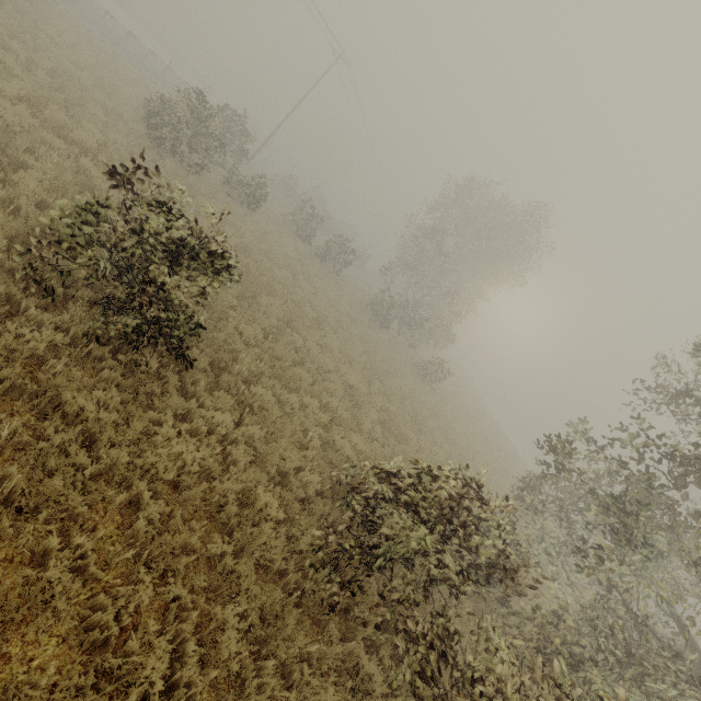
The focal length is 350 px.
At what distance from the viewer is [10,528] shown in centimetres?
333

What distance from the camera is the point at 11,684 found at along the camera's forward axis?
2.75 m

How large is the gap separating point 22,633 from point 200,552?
1.91m

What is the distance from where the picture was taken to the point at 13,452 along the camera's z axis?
3.96 m

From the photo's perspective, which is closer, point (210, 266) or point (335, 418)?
point (210, 266)

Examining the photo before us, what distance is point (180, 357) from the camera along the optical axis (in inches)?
239

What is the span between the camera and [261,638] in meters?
4.42

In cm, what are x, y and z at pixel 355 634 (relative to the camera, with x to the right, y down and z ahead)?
(8, 448, 552)

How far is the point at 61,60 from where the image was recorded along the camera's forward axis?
13.5 m

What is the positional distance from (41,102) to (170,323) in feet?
29.2

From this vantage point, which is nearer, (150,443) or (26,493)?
(26,493)

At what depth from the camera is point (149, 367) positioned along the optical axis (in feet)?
18.6

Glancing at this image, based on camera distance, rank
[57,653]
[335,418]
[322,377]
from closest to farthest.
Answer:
[57,653]
[335,418]
[322,377]

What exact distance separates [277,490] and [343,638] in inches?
98.5

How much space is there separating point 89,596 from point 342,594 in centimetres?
309

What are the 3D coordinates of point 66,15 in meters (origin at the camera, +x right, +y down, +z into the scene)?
(-15.15, -17.84, 18.69)

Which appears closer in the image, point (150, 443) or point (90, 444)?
point (90, 444)

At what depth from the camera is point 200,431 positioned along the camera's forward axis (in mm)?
5984

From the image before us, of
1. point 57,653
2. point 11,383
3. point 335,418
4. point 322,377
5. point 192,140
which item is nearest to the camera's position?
point 57,653

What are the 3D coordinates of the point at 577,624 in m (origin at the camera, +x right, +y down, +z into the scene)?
(4.62, 5.58, 7.13)

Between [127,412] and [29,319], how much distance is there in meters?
1.92
